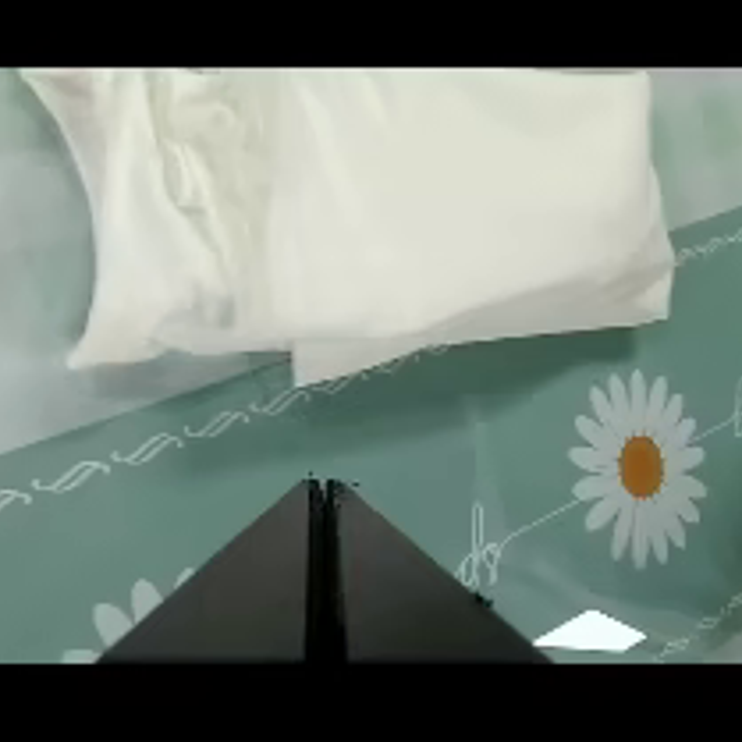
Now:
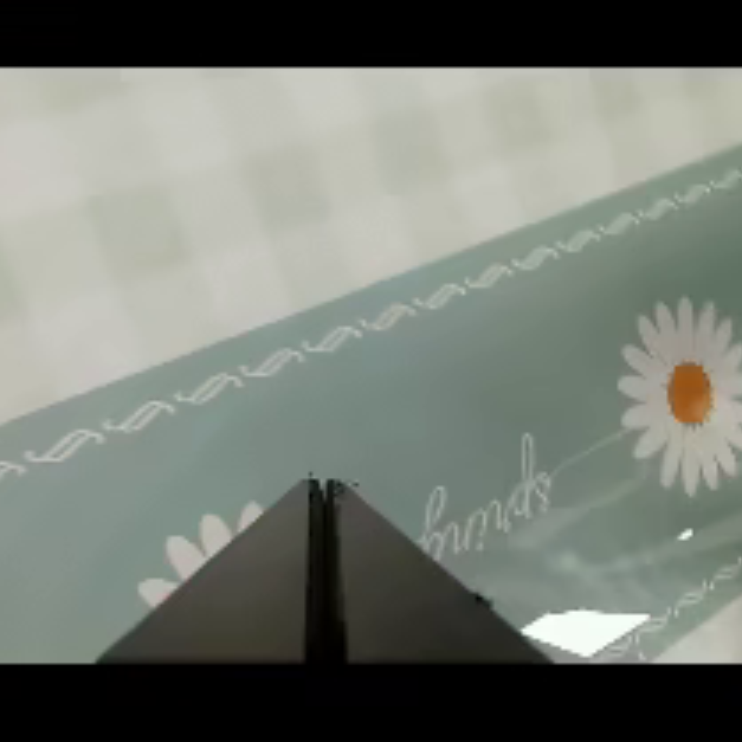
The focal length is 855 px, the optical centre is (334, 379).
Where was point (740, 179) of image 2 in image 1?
[689, 256]
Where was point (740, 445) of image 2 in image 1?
[690, 519]
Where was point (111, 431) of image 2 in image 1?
[40, 491]
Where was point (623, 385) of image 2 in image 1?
[574, 455]
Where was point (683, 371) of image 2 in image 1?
[634, 443]
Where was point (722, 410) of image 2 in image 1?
[672, 484]
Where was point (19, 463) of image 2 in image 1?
out of view
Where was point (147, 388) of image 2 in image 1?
[83, 446]
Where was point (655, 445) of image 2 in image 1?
[605, 516]
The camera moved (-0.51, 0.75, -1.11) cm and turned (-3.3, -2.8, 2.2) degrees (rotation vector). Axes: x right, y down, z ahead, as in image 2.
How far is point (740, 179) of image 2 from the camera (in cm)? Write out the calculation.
Same point in image 1: (689, 256)
Lens distortion: small
With the camera's turn undone = (689, 256) rotated by (3.3, 2.8, -2.2) degrees = (737, 187)
Disparity in y = 187 - 179 = 8 px, too small to triangulate
Depth by eye ≈ 55.9 cm
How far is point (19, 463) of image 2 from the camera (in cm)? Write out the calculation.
Same point in image 1: out of view, so can't triangulate
Depth by eye ≈ 35.2 cm
